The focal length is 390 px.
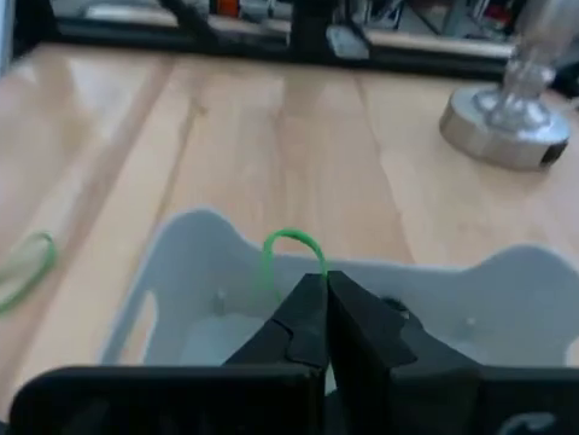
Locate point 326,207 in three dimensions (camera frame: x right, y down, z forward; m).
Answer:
(0.030, -0.008, 0.318)

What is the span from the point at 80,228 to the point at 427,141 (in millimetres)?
336

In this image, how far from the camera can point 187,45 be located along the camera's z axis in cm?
51.2

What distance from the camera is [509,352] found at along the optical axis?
206 millimetres

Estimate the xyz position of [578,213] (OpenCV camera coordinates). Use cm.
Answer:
(25.6, -0.4, 34.6)

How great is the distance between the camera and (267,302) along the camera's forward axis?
0.222m

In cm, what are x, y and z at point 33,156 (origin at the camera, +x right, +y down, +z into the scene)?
(-21.8, -5.2, 32.8)

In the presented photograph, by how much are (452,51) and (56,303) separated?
601mm

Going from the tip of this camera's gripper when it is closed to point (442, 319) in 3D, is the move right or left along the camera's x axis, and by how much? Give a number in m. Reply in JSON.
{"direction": "right", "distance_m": 0.078}

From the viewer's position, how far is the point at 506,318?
0.673 ft

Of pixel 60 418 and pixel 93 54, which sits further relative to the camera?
pixel 93 54

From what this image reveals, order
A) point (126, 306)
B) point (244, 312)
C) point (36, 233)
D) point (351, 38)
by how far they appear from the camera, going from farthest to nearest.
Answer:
point (351, 38) > point (36, 233) > point (244, 312) > point (126, 306)

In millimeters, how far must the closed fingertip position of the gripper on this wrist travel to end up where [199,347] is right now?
130

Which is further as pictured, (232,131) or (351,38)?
(351,38)

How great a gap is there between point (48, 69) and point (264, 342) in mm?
512

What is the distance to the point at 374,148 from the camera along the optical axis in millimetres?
394

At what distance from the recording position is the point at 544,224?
33.0cm

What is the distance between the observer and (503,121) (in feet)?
1.281

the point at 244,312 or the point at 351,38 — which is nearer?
the point at 244,312

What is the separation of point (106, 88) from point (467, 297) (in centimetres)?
41.5

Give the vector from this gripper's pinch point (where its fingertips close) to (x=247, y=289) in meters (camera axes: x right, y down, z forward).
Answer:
(-0.032, 0.021, 0.107)

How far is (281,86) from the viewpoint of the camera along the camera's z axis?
477mm

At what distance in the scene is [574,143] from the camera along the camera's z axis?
1.454 ft

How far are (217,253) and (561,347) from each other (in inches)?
6.53

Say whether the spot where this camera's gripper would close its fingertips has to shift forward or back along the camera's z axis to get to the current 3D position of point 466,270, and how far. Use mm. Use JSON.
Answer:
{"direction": "forward", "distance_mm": 91}

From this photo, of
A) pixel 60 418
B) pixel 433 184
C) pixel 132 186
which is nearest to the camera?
pixel 60 418

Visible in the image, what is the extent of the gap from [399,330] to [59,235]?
0.874 feet
